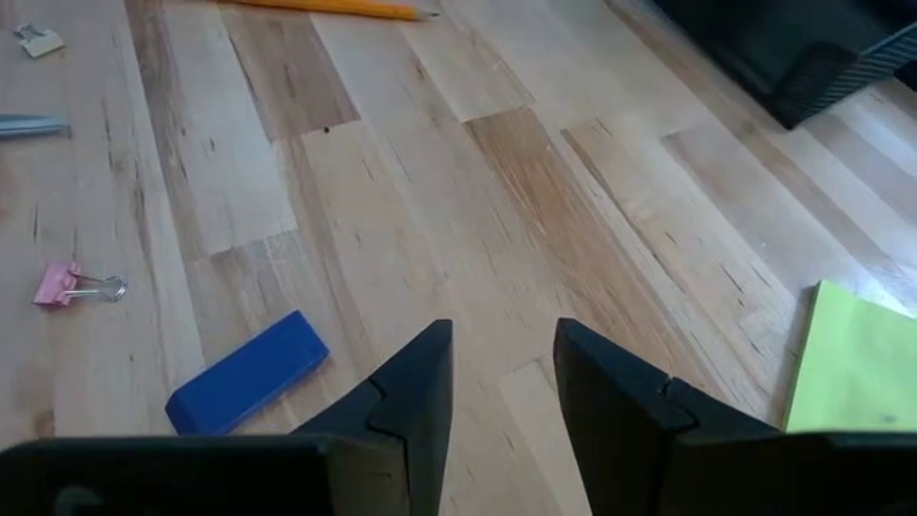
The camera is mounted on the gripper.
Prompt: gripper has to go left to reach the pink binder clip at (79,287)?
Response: Yes

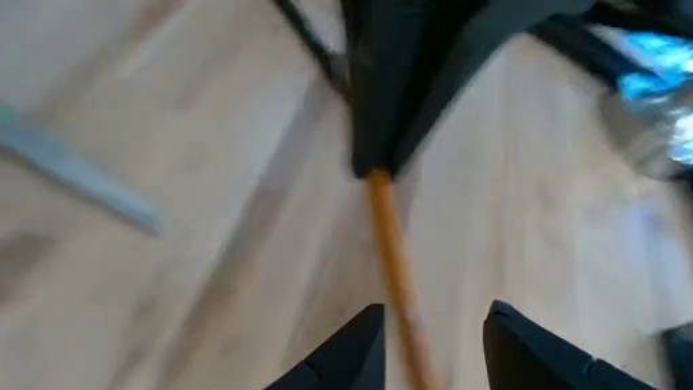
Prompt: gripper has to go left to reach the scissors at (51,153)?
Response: Yes

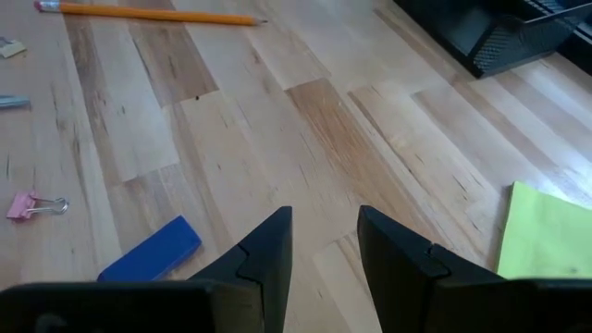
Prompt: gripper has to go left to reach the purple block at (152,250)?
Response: Yes

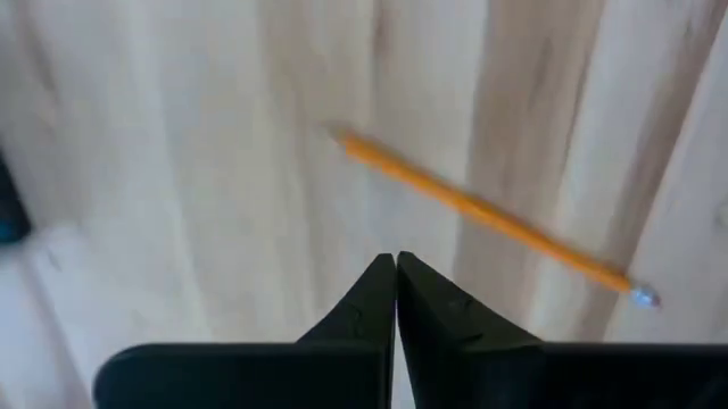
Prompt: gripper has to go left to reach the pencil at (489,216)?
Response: No

